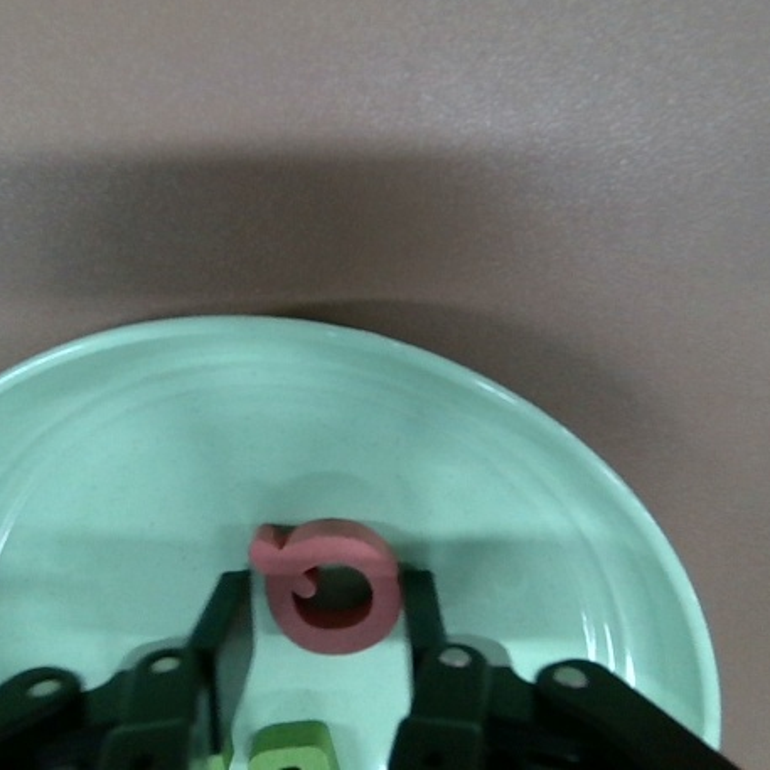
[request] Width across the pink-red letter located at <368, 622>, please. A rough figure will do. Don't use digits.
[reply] Three centimetres
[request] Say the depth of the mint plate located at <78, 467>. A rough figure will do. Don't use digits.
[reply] Fifteen centimetres
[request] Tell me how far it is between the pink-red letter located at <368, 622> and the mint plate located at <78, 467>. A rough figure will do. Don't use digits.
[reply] Eight centimetres
